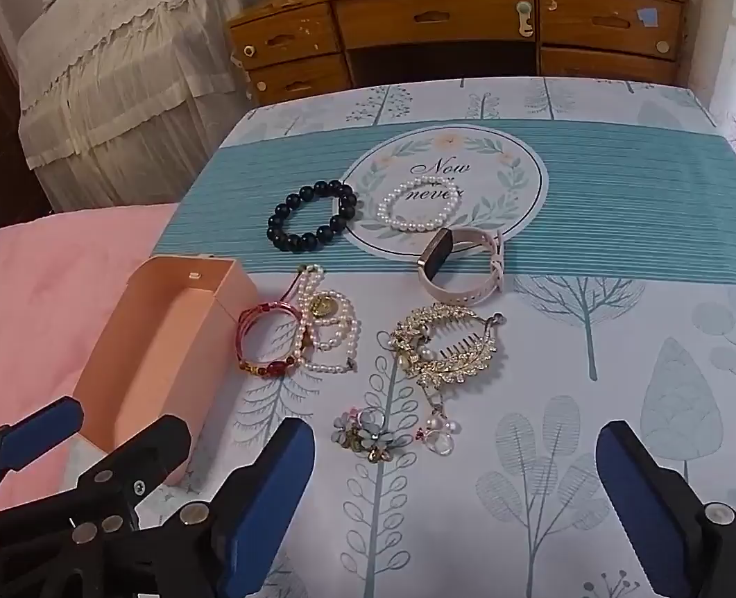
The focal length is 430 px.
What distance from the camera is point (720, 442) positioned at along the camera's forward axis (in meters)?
0.190

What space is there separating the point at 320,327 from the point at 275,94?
3.735ft

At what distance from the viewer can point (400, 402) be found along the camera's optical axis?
10.93 inches

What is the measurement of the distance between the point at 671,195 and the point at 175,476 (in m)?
0.494

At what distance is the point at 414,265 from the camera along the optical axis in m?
0.344

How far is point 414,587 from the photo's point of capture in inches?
8.03

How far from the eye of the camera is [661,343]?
244 mm

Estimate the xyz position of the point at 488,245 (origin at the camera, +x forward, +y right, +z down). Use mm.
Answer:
(330, 95, -43)

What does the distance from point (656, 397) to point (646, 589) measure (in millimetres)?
126

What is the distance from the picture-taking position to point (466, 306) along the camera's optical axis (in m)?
0.307

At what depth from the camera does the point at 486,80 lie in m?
0.519

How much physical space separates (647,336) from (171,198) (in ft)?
5.750

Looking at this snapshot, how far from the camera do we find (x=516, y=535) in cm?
20.5

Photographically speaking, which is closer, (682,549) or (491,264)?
(682,549)

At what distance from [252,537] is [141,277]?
14.84 inches

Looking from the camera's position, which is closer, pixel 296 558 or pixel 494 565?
pixel 494 565

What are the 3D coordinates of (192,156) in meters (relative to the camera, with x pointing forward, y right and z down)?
(1.399, -0.654, -0.508)

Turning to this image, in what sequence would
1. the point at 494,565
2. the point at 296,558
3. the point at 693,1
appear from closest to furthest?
the point at 494,565 → the point at 296,558 → the point at 693,1

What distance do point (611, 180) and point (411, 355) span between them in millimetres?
258

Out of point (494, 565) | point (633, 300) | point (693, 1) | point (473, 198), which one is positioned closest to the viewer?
point (494, 565)

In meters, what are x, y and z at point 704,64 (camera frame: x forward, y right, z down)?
(0.569, 0.650, -0.504)

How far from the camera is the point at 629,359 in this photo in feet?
0.807

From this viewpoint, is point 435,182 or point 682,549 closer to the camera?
point 682,549
